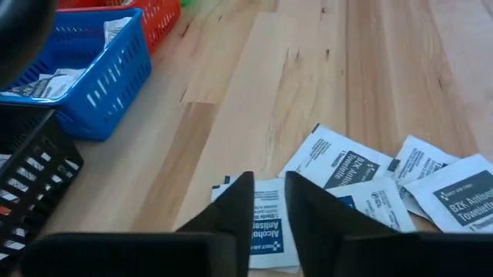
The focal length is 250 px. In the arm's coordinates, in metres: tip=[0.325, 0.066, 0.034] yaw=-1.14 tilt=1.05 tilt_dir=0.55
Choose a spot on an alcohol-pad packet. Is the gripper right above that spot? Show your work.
Alcohol-pad packet: pixel (265, 226)
Where the gripper would land: (281, 221)
Gap right in the picture ≈ -0.009 m
Gap up in the picture ≈ -0.001 m
Picture right, in the arm's axes = (cos(yaw), sin(yaw)) = (cos(-1.14), sin(-1.14)) = (0.418, -0.909)
Picture up, in the arm's axes = (-sin(yaw), cos(yaw)) = (0.909, 0.418)
Move = gap right × picture right + gap up × picture up = -0.009 × (0.418, -0.909) + (-0.001) × (0.909, 0.418) = (-0.005, 0.008) m
Goal = tip + move = (0.325, 0.066) + (-0.005, 0.008) = (0.320, 0.074) m
Distance to move = √((-0.005)² + 0.008²) = 0.009 m
Lined up (within 0.02 m)? 0.009 < 0.02, so yes
